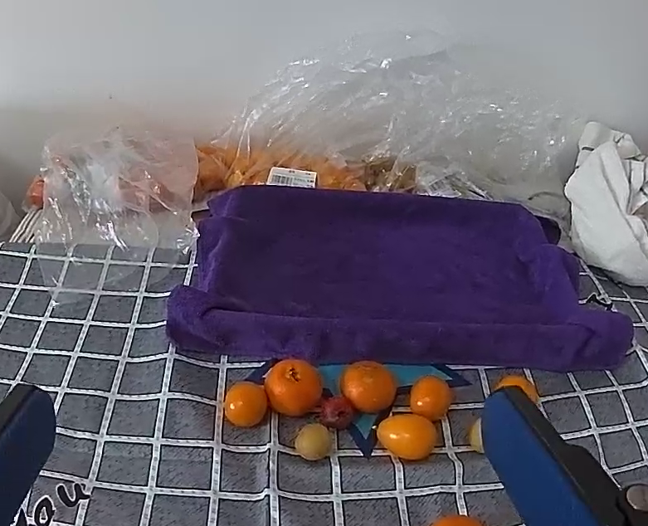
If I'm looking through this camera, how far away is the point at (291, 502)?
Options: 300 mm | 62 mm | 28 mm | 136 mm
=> 300 mm
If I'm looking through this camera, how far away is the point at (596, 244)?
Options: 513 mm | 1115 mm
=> 513 mm
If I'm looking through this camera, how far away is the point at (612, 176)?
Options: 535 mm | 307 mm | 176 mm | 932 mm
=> 535 mm
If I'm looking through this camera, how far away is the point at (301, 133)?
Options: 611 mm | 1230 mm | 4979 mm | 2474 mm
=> 611 mm
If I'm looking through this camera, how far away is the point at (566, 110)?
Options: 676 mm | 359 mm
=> 676 mm
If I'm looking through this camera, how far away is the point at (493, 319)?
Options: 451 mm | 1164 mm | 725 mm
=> 451 mm
